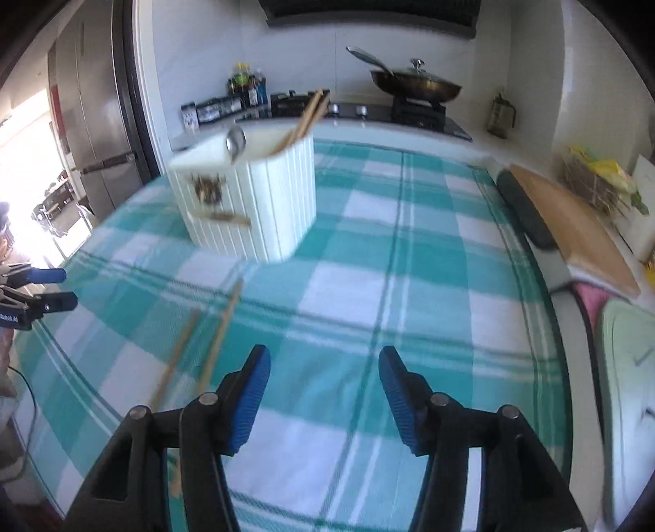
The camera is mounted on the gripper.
### What's the distance from my viewpoint to pixel (x=127, y=340)? (Unit: centimeters)
21.8 centimetres

### Please tell me the depth of pixel (x=246, y=356) as seen from the camera. (Unit: centimeters)
21.3 centimetres

### Does the camera see pixel (x=501, y=144) at a greater distance than pixel (x=325, y=285)? (Y/N)
Y

### Pixel (x=246, y=356) to pixel (x=325, y=285), how far? (Unit: centimeters)
11.1 centimetres

### Give the depth of pixel (x=308, y=350) relative to the camera. (Unit: centimeters)
21.7 centimetres

### please estimate depth for pixel (x=294, y=339)
(Unit: centimeters)
22.5 centimetres

### Give me the direct distance from pixel (x=294, y=339) to pixel (x=318, y=377). (Unit: centimeters)
4.4 centimetres

### Can you tell how far pixel (x=318, y=377) is from the camera? (Unit: centimeters)
20.0 centimetres

